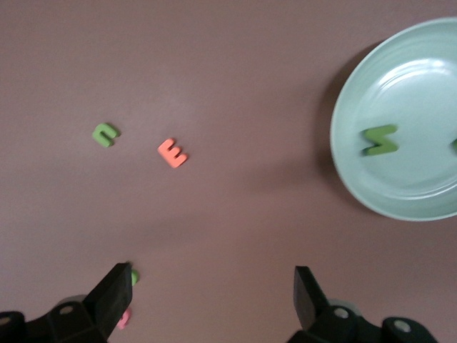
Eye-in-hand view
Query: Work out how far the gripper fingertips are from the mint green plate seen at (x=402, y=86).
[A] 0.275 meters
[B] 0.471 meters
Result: [A]
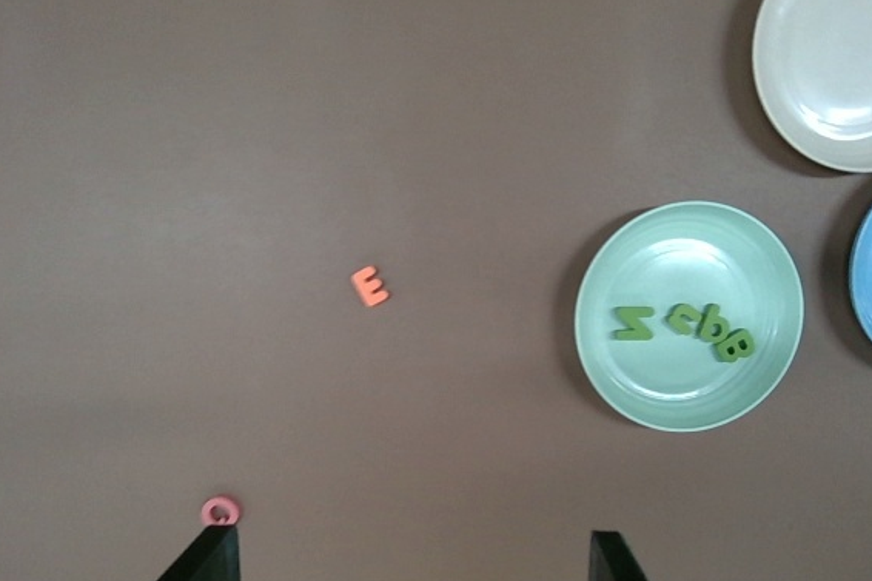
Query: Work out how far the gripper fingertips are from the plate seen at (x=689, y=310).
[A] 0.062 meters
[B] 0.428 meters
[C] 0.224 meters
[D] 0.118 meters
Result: [B]
